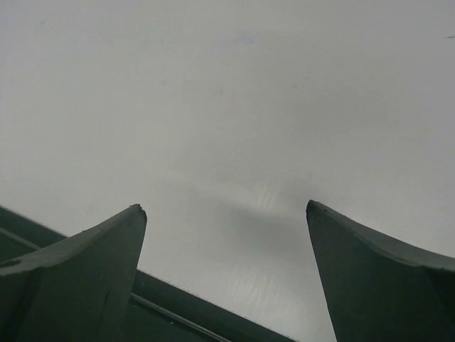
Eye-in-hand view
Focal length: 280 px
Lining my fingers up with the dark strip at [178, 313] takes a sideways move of 55 millimeters left.
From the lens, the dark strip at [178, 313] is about 312 millimeters away.
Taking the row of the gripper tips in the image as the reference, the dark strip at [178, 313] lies below it.
